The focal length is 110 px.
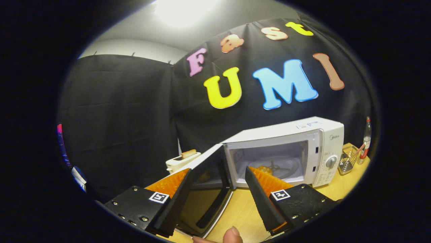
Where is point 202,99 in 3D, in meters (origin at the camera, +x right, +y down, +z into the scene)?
(-0.123, -0.227, 0.825)

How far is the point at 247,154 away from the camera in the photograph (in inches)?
21.81

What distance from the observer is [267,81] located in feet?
1.768

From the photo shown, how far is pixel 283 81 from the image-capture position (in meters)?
0.483

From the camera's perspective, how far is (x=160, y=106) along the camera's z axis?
906mm

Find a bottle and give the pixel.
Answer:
(366, 142)

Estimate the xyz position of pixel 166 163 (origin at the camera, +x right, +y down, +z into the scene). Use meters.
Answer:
(-0.257, 0.212, 0.476)

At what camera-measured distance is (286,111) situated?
0.507 metres

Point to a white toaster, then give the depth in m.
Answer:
(180,161), 0.471 m

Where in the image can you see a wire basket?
[347,161]

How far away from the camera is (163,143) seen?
34.20 inches

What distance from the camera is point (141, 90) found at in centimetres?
76.8

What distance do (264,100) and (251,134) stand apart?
29.1cm

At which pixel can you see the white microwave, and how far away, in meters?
(304,135), 0.219 meters

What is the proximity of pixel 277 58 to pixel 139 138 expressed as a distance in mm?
1168

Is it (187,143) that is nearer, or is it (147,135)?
(147,135)

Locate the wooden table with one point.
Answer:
[242,209]

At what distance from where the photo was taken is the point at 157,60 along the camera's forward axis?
91.2 centimetres

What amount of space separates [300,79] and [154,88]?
1160mm

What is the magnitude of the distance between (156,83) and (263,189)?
1181 mm

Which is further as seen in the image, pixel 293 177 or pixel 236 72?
pixel 236 72

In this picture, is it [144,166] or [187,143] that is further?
[187,143]
